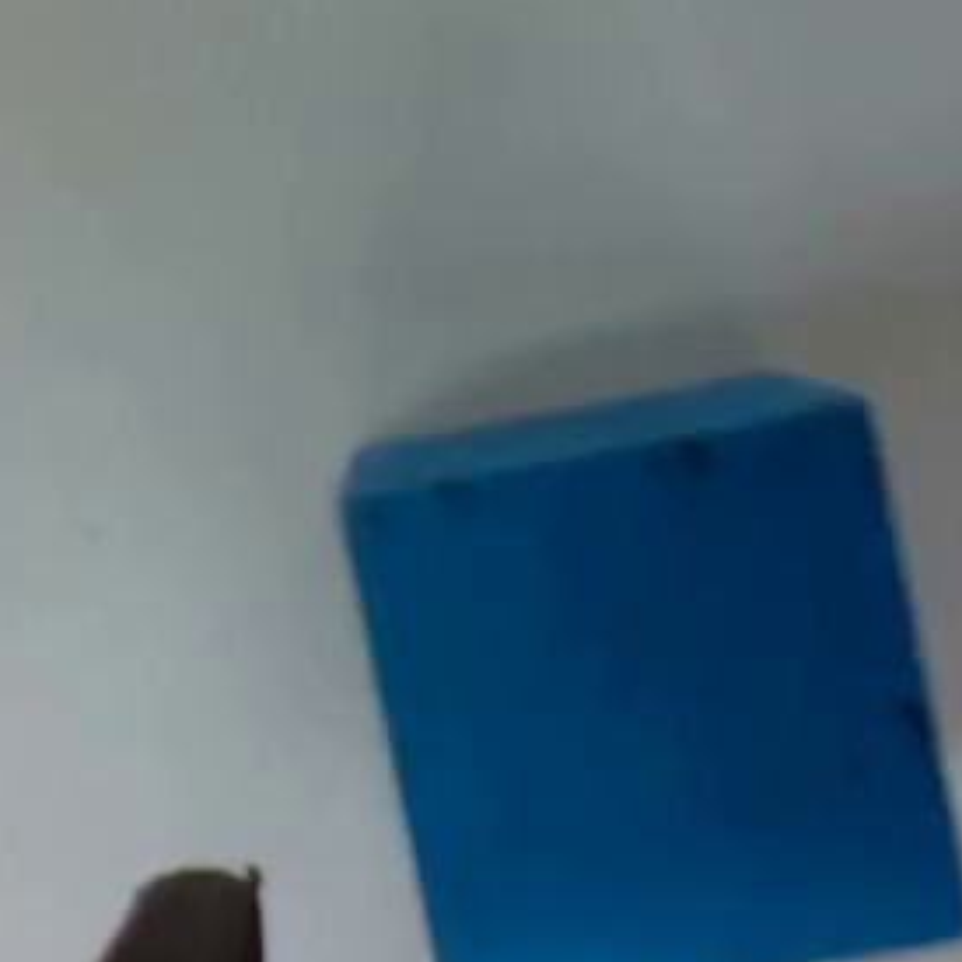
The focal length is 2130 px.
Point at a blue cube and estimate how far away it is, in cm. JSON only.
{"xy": [634, 606], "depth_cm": 18.2}
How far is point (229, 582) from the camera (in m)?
0.234
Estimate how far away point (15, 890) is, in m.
0.236
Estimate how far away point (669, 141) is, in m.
0.230
